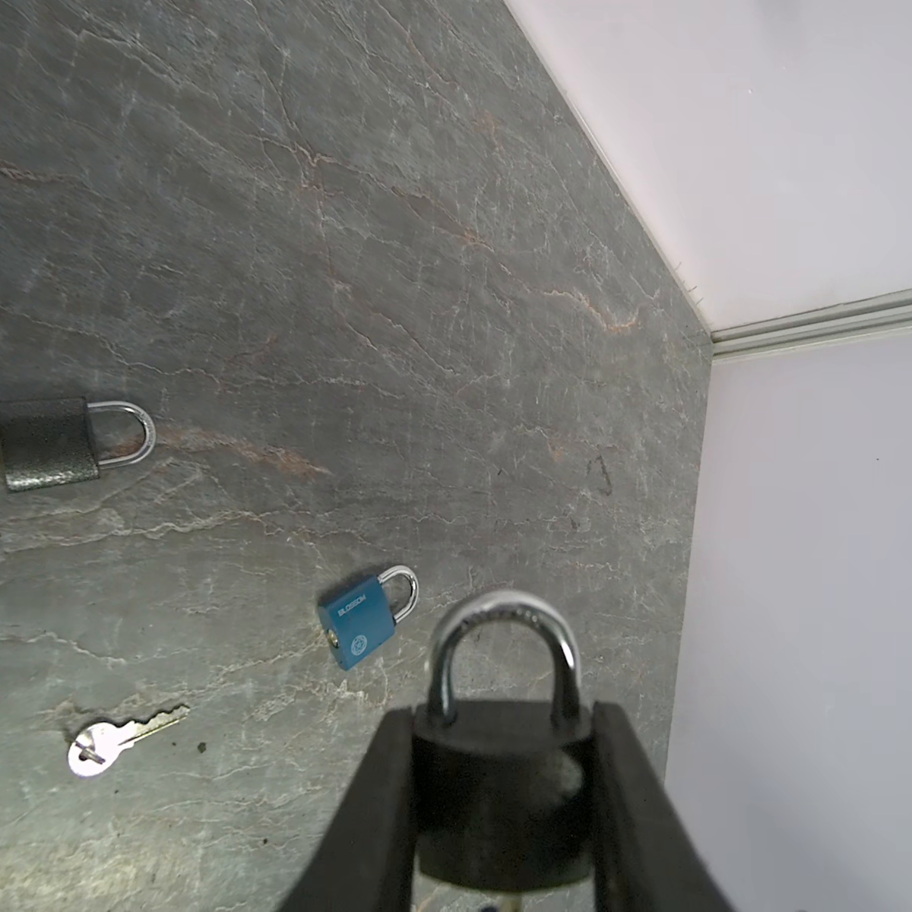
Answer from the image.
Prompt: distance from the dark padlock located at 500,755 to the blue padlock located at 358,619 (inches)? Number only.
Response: 8.8

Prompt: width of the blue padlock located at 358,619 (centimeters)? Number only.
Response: 3.5

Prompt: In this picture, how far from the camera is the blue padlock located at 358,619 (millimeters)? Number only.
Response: 284

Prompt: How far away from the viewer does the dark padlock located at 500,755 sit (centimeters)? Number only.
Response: 7.8

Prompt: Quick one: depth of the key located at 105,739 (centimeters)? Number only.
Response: 21.1

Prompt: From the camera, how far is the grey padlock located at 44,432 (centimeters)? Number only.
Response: 19.3

